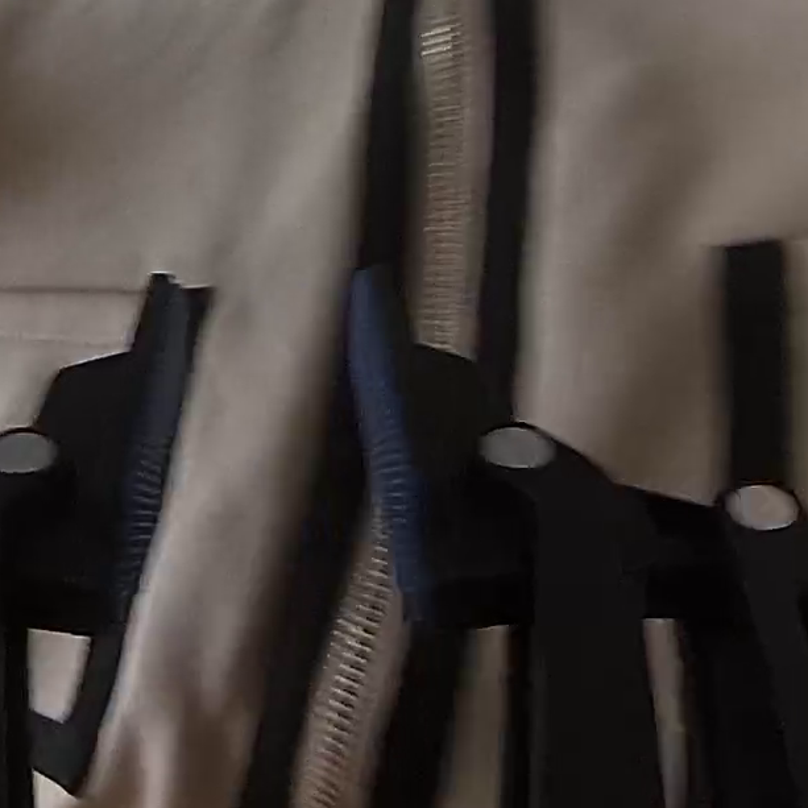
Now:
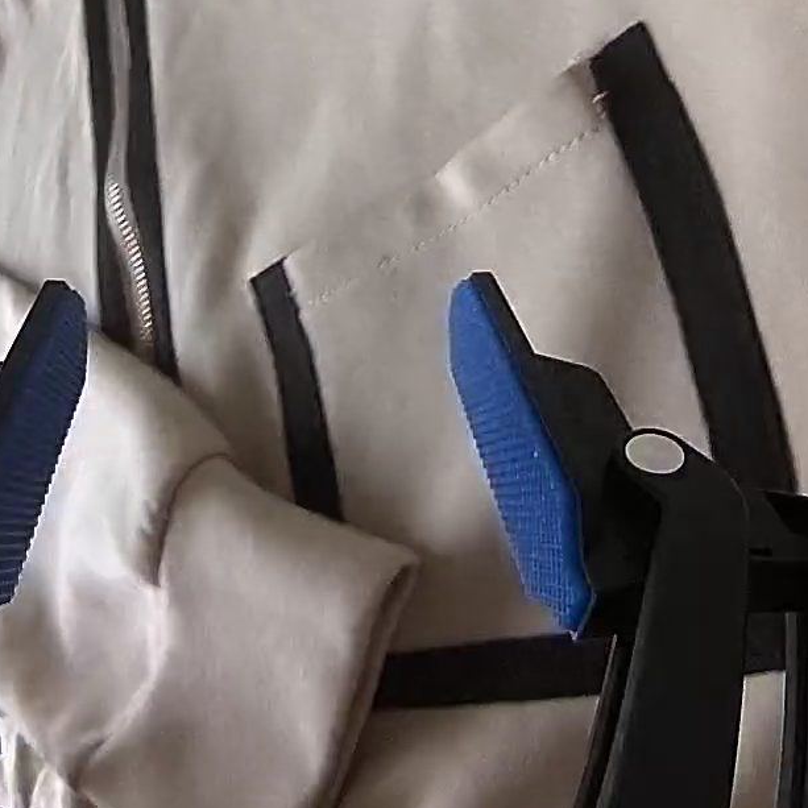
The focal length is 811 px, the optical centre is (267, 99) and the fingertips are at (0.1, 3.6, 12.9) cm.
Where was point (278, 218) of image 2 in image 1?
[758, 180]
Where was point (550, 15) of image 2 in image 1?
out of view
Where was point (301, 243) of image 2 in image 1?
out of view
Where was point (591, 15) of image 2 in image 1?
out of view
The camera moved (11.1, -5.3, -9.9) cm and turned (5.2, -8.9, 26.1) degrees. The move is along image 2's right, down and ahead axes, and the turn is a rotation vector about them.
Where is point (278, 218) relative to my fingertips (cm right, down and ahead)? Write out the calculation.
Match in image 1: (758, 180)
Lens distortion: too large to triangulate
Depth ~ 21.0 cm
Right of the camera = (x - centre x) * depth / focal length = (278 - 267) * 21.0 / 811 = 0.3 cm
Down from the camera = (y - centre y) * depth / focal length = (218 - 99) * 21.0 / 811 = 3.1 cm
Offset = (right, down, depth) - fingertips = (0.3, 3.1, 21.0) - (0.1, 3.6, 12.9) = (0.2, -0.5, 8.1) cm
Between the fingers? no
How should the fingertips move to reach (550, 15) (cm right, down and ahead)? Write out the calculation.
Match in image 1: out of view, so can't triangulate
Depth ~ 15.8 cm
Right of the camera ~ 5.8 cm
Down from the camera ~ -1.7 cm
Offset = (right, down, depth) - fingertips = (5.8, -1.7, 15.8) - (0.1, 3.6, 12.9) = (5.7, -5.3, 2.9) cm
Between the fingers? no
